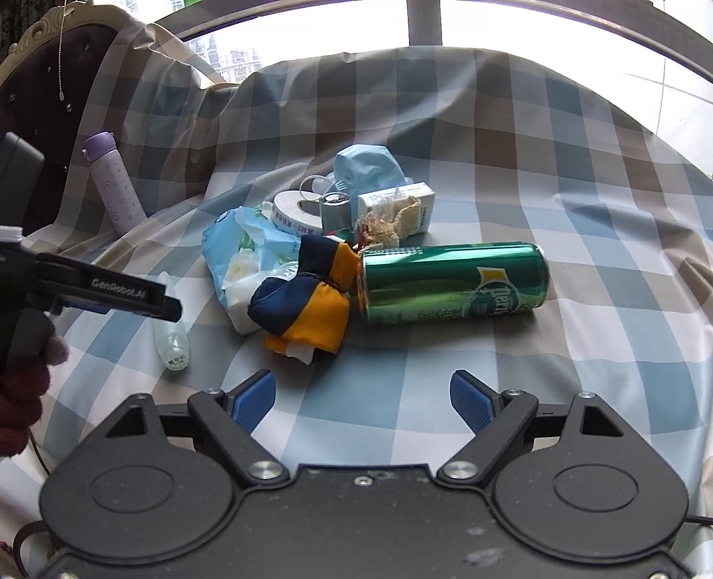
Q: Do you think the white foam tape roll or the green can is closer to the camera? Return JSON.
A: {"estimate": "green can"}
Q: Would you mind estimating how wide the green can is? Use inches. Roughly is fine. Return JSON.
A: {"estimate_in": 2}
